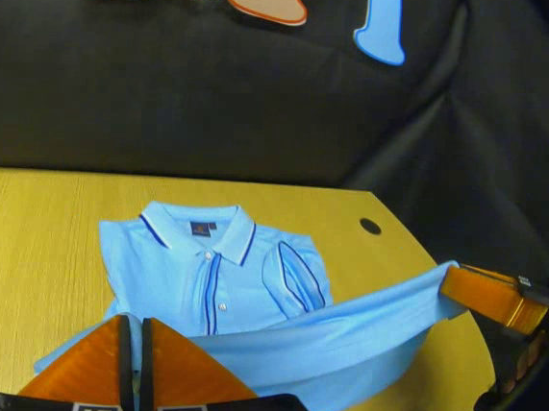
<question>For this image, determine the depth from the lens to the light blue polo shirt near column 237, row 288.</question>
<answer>It's roughly 345 millimeters from the lens.</answer>
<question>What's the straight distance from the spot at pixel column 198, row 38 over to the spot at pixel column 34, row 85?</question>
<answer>I get 238 millimeters.</answer>
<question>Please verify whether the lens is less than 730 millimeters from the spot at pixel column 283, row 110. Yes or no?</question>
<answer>Yes</answer>
